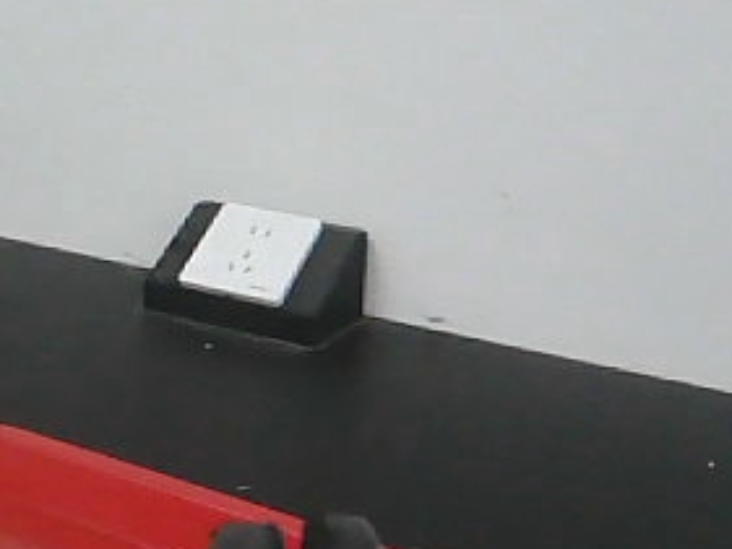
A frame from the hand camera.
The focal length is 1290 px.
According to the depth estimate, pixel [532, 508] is 28in from the camera.
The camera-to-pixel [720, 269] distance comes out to 35in.
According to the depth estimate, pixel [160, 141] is 41in from the camera.
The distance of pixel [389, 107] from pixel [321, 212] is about 4in.
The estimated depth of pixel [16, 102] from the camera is 43in.
